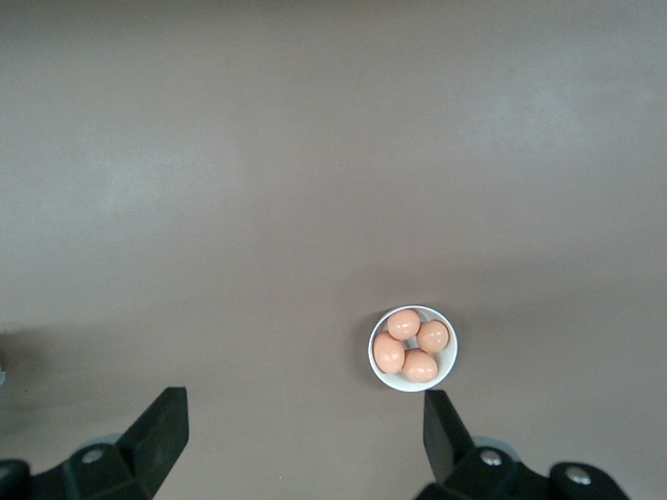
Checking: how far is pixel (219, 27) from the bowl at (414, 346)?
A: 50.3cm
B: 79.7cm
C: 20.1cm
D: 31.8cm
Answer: A: 50.3cm
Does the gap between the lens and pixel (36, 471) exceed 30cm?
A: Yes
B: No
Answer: A: Yes
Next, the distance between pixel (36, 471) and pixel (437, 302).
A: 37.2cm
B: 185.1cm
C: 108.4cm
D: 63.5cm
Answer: D: 63.5cm
